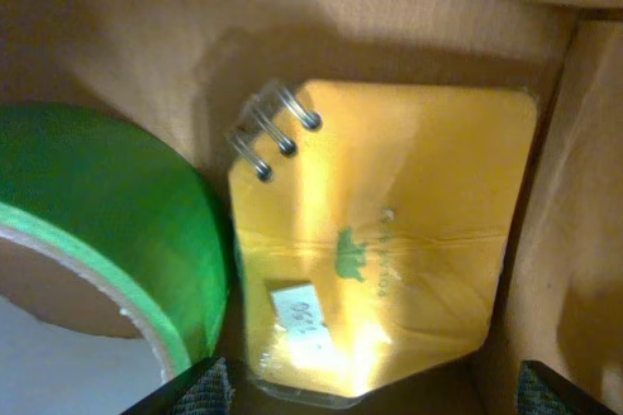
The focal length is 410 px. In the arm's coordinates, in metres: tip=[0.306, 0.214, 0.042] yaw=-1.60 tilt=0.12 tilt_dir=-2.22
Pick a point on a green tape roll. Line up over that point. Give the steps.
Green tape roll: pixel (91, 195)
Where the gripper would land: (366, 317)
Error right in the picture ≈ -0.054 m
Error up in the picture ≈ 0.042 m
Picture right, in the arm's axes = (cos(yaw), sin(yaw)) = (cos(-1.60), sin(-1.60)) = (-0.029, -1.000)
Picture up, in the arm's axes = (-sin(yaw), cos(yaw)) = (1.000, -0.029)
Move = error right × picture right + error up × picture up = -0.054 × (-0.029, -1.000) + 0.042 × (1.000, -0.029) = (0.044, 0.053) m
New position = tip + move = (0.306, 0.214) + (0.044, 0.053) = (0.350, 0.267) m
Distance to move = √(0.044² + 0.053²) = 0.069 m
Lined up before moving (within 0.02 m)? 0.069 ≥ 0.02, so no
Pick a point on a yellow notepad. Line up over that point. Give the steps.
Yellow notepad: pixel (372, 225)
Where the gripper would land: (366, 317)
Error right in the picture ≈ 0.003 m
Error up in the picture ≈ 0.025 m
Picture right, in the arm's axes = (cos(yaw), sin(yaw)) = (cos(-1.60), sin(-1.60)) = (-0.029, -1.000)
Picture up, in the arm's axes = (-sin(yaw), cos(yaw)) = (1.000, -0.029)
Move = error right × picture right + error up × picture up = 0.003 × (-0.029, -1.000) + 0.025 × (1.000, -0.029) = (0.025, -0.004) m
New position = tip + move = (0.306, 0.214) + (0.025, -0.004) = (0.331, 0.210) m
Distance to move = √(0.025² + (-0.004)²) = 0.025 m
Lined up before moving (within 0.02 m)? 0.025 ≥ 0.02, so no
